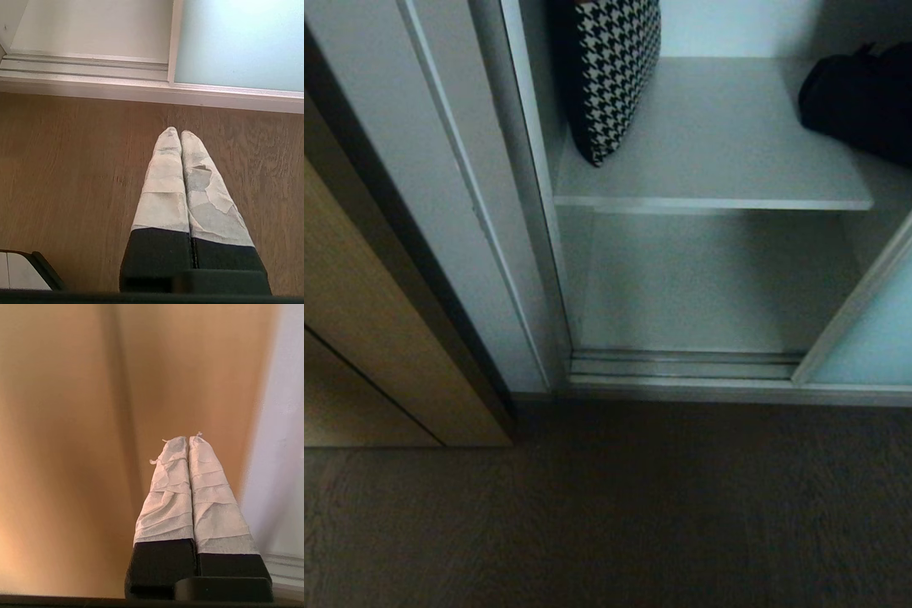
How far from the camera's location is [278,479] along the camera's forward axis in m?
0.487

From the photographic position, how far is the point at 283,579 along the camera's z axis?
79.3 centimetres

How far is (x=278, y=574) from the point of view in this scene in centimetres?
80.2

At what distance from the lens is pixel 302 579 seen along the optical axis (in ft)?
2.593

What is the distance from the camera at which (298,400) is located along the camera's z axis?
15.07 inches

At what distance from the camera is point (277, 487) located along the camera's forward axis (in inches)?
19.69

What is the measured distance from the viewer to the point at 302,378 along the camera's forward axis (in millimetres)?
362
